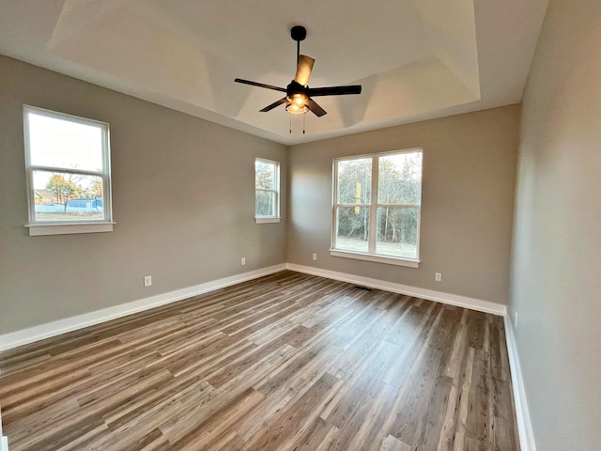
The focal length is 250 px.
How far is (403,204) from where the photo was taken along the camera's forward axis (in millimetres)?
4043

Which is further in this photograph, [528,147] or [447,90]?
[447,90]

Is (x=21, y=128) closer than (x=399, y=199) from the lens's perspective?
Yes

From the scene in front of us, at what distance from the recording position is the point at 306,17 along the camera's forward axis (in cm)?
220

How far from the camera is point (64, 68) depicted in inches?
97.3

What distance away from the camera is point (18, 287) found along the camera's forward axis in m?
2.43

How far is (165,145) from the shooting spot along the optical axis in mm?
3426

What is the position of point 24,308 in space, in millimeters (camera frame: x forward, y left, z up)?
(2467, 2694, -812)

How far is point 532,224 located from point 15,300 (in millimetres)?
4570

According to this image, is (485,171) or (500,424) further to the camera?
(485,171)

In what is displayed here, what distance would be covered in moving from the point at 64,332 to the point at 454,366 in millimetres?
3873

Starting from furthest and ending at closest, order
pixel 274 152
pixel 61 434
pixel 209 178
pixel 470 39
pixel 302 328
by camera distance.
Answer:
pixel 274 152 → pixel 209 178 → pixel 302 328 → pixel 470 39 → pixel 61 434

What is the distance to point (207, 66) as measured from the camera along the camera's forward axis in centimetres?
312

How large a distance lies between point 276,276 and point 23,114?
3910 mm

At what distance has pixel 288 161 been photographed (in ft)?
17.6

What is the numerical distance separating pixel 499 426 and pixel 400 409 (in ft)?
1.95

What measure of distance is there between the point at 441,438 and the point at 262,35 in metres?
3.48

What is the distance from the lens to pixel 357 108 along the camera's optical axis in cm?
395

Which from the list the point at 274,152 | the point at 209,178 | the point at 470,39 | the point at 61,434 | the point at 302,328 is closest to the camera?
the point at 61,434

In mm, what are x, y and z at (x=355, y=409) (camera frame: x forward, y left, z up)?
(1730, -377, -1259)

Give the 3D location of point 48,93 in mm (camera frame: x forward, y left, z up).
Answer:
(2514, 2512, 1314)

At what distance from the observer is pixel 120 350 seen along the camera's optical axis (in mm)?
2373

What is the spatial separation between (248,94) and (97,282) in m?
3.09
